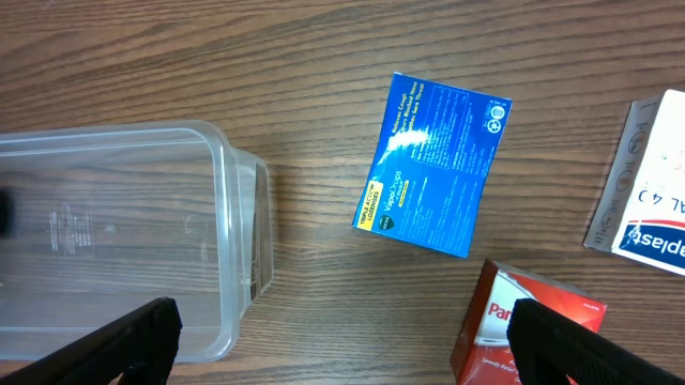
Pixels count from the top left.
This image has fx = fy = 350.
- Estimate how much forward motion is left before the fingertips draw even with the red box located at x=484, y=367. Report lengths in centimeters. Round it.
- 9 centimeters.
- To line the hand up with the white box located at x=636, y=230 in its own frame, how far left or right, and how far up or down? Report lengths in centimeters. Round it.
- Right: 18 centimeters and down: 4 centimeters.
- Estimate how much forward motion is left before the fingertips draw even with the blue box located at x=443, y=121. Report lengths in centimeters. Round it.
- 16 centimeters.
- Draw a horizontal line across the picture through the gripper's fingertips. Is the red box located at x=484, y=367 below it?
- Yes.
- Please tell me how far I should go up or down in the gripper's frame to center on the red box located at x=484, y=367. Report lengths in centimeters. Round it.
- Down: 13 centimeters.
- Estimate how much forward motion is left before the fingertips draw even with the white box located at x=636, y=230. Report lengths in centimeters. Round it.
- 11 centimeters.
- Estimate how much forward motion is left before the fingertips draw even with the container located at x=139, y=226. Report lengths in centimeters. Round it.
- 19 centimeters.
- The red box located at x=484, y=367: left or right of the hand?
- Right.
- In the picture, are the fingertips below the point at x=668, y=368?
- No.
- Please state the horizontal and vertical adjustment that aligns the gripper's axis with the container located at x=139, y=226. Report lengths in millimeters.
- Left: 176 millimeters and down: 82 millimeters.
